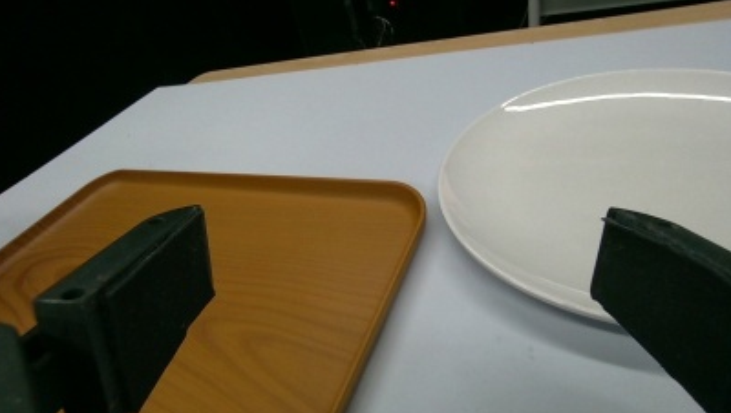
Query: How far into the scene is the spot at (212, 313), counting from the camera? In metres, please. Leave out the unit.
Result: 0.234
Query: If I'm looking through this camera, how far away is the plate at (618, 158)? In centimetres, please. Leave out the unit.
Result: 23.4
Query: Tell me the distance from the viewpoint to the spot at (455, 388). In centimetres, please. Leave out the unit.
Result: 16.5
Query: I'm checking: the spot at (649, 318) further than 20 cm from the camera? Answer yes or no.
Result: No.
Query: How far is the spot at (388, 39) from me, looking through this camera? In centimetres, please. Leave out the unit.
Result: 181.3
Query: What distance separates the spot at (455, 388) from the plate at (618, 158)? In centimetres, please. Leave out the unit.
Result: 16.8
